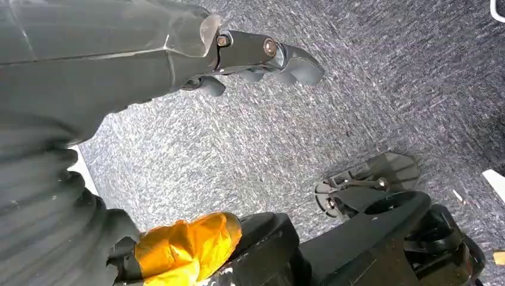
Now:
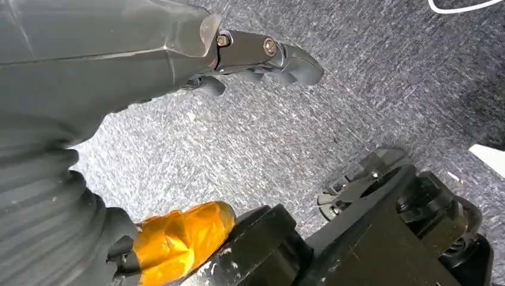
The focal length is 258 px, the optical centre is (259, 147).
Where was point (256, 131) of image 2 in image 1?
[270, 107]
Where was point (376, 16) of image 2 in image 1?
[426, 9]
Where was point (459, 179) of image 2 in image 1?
[462, 199]
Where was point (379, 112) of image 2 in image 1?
[399, 115]
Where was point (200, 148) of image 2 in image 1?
[210, 112]
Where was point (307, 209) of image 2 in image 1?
[304, 193]
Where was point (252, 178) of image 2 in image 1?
[256, 152]
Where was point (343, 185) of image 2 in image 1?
[345, 180]
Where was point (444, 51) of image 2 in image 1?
[489, 65]
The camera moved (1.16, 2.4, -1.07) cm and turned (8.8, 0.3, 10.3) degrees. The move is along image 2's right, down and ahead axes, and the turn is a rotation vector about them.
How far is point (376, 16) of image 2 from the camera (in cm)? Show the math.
Same point in image 1: (426, 9)
Lens distortion: small
Without the rotation = (426, 9) rotated by (-8.8, -0.3, -10.3) degrees = (390, 32)
Disparity in y = 32 - 16 = 16 px
Pixels from centre = 32 - 147 = -115 px
Depth = (focal length * move down - pixels from centre * move ahead) / disparity = (258 * 2.4 - (-115) * (-1.07)) / 16 = (619.2 - 123.05) / 16 = 496.15 / 16 = 31.0 cm
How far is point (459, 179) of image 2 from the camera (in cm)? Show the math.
Same point in image 1: (462, 199)
Lens distortion: small
Without the rotation = (462, 199) rotated by (-8.8, -0.3, -10.3) degrees = (476, 202)
Disparity in y = 202 - 179 = 23 px
Pixels from centre = 202 - 147 = 55 px
Depth = (focal length * move down - pixels from centre * move ahead) / disparity = (258 * 2.4 - 55 * (-1.07)) / 23 = (619.2 - (-58.85)) / 23 = 678.05 / 23 = 29.5 cm
